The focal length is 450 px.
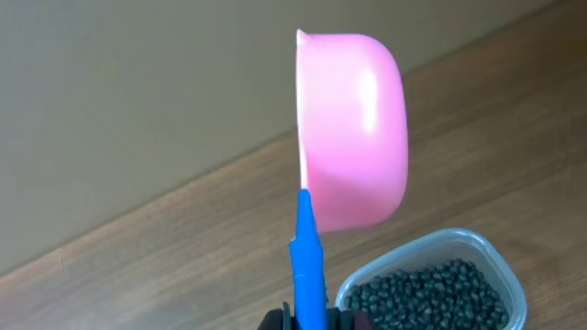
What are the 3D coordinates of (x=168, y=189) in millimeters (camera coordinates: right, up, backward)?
(-189, -37, -699)

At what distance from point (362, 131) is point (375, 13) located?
0.50 meters

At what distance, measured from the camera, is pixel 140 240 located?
2.159 ft

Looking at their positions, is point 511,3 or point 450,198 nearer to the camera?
point 450,198

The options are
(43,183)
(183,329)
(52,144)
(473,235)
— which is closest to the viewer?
(473,235)

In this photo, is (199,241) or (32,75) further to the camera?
(199,241)

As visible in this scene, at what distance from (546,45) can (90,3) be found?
58.2 centimetres

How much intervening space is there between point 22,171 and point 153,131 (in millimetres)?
172

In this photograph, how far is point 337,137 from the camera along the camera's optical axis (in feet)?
0.43

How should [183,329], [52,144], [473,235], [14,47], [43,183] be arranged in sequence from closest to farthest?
[473,235], [14,47], [183,329], [52,144], [43,183]

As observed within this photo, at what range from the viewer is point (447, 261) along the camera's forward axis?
44.1 cm

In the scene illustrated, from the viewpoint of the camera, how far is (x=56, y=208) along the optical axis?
664mm

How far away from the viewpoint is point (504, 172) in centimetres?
51.9

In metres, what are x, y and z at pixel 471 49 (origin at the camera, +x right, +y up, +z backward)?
(0.266, 0.174, -0.657)

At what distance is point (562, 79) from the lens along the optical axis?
1.860 ft

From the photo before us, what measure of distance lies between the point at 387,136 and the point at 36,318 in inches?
26.47

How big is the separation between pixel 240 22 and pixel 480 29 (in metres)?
0.36

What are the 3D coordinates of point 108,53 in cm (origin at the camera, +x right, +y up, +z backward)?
(-21.0, 12.8, -52.7)

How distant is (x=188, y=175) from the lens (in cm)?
69.2

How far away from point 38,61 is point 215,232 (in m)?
0.29

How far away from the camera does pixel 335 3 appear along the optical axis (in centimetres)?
56.2

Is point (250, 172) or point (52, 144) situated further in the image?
point (250, 172)

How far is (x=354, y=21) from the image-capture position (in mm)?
587
